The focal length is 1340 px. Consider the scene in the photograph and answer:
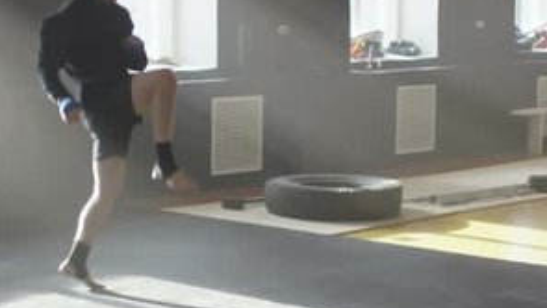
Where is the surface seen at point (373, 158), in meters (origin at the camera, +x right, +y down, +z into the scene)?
(0.78, 0.04, 10.50)

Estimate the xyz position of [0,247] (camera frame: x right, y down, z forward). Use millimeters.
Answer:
(-1401, 480, 6799)

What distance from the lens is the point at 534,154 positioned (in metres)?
11.6

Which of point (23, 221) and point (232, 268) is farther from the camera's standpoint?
point (23, 221)

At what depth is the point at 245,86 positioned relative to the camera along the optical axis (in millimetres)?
9319

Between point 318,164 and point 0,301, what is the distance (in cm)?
480

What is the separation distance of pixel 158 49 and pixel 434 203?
228 cm

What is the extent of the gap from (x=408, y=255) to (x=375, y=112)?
3838mm

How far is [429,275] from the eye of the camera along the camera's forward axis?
6.15m

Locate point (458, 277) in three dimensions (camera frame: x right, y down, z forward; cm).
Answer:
(84, 56, 612)

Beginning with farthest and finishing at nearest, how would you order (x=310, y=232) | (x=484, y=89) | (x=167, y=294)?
1. (x=484, y=89)
2. (x=310, y=232)
3. (x=167, y=294)

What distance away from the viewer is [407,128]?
10793 millimetres

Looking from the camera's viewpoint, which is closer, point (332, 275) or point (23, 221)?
point (332, 275)

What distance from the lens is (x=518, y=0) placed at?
1250 centimetres

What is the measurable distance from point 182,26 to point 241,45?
445mm

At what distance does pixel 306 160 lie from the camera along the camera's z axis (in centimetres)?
993

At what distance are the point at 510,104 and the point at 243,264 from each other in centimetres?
579

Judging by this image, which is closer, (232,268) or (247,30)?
(232,268)

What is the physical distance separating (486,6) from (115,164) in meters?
6.29

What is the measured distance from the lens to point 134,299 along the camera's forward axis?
556 centimetres

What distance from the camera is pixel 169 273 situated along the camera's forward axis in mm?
6157

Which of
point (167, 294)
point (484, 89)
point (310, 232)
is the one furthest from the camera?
point (484, 89)

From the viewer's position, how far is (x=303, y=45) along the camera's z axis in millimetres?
9709
